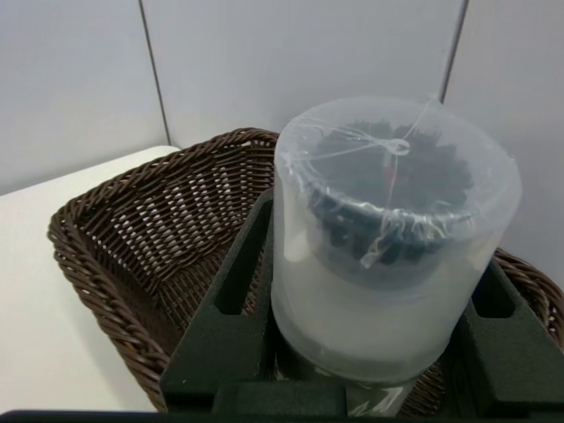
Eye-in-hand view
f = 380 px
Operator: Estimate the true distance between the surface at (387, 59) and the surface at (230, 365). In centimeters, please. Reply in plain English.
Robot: The surface at (387, 59) and the surface at (230, 365) are 22.4 centimeters apart.
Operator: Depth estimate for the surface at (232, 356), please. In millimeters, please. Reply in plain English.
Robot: From the lens, the surface at (232, 356) is about 66 millimeters away.
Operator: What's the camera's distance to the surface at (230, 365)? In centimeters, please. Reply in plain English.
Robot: From where the picture was taken, the surface at (230, 365) is about 6.4 centimeters away.
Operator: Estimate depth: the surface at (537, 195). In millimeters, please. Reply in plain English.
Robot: The z-distance from the camera to the surface at (537, 195) is 197 millimeters.
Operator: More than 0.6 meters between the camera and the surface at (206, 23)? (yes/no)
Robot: No
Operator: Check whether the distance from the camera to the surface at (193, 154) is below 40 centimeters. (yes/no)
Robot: Yes
